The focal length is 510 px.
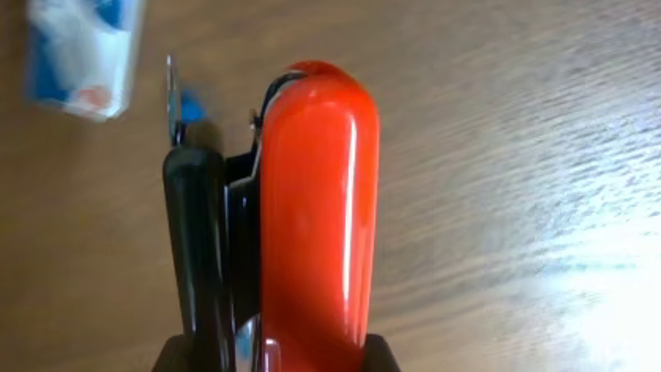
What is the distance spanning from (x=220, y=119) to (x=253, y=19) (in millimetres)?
38

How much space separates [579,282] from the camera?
218 mm

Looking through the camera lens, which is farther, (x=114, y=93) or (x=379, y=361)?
(x=114, y=93)

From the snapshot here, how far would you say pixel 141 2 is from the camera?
0.549 feet

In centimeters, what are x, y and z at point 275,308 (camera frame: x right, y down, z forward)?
(-0.8, 1.7, 7.2)

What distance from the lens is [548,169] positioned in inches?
7.73

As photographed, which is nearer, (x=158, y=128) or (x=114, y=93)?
(x=114, y=93)

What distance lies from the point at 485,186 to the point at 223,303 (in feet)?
0.471

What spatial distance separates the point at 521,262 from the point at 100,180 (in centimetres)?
17.1

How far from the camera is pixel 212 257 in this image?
7.5 centimetres

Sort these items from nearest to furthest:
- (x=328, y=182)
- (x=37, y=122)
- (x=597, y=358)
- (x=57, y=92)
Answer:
(x=328, y=182), (x=57, y=92), (x=37, y=122), (x=597, y=358)

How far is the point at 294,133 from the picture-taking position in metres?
0.064

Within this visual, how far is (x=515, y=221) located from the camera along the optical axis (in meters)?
0.206

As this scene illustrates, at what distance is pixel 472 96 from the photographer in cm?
18.4

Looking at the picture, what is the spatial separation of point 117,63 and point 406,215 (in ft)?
0.392

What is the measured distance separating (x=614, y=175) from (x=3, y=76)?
0.749 ft

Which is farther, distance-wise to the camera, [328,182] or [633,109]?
[633,109]

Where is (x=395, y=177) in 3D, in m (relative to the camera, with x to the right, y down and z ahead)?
(0.024, -0.003, 0.197)

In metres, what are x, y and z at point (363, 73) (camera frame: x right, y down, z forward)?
(0.011, -0.040, 0.180)

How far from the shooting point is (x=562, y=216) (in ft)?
0.672

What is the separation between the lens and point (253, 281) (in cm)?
7.9

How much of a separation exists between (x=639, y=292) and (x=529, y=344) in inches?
1.88

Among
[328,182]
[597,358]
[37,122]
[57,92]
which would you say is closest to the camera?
[328,182]
